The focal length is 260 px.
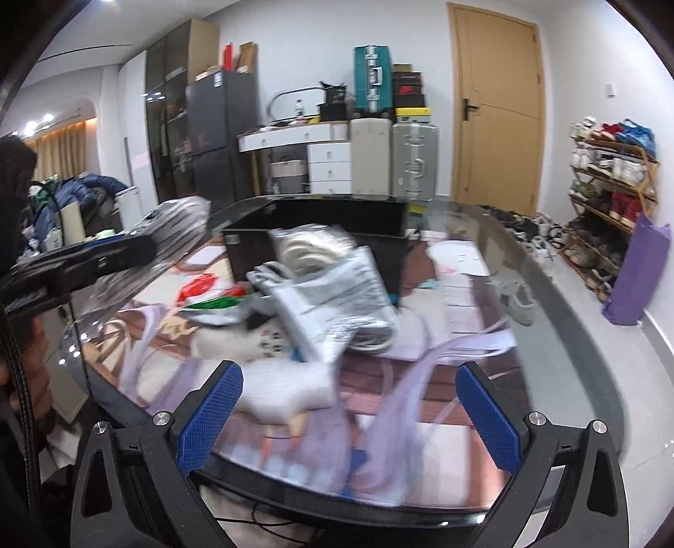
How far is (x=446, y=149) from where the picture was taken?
1962mm

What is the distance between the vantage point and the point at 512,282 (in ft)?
0.911

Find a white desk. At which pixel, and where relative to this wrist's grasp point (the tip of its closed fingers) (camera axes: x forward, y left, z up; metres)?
[294, 139], offset (1.638, 0.437, 1.245)

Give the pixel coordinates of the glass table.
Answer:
(526, 337)

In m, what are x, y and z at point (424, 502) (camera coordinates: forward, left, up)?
(0.096, -0.039, -0.108)

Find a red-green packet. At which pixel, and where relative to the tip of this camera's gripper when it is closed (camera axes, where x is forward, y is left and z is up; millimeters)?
(215, 301), offset (44, 100, 30)

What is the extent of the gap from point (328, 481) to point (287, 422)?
0.045m

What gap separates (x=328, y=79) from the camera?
1.738 meters

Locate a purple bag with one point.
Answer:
(635, 269)

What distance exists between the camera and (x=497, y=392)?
77 mm

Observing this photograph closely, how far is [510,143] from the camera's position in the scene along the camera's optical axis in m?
1.750

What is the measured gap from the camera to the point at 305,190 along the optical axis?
2064 mm

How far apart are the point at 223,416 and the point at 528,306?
0.958ft

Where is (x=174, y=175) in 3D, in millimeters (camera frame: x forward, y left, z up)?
(2144, 1926, 1279)

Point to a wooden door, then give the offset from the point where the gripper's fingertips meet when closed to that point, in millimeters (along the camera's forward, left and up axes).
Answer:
(497, 100), offset (1423, -1321, 1748)

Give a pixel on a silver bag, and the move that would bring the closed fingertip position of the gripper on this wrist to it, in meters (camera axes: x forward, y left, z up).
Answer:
(332,290), offset (0.049, 0.013, 0.038)

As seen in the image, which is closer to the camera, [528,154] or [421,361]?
[421,361]

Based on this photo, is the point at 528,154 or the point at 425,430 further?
the point at 528,154

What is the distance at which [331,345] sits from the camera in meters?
0.169

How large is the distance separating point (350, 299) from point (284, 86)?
8.649 ft

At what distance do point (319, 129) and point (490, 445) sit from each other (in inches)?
82.46

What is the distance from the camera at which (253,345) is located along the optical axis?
0.554 ft

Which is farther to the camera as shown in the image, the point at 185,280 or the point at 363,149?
the point at 363,149
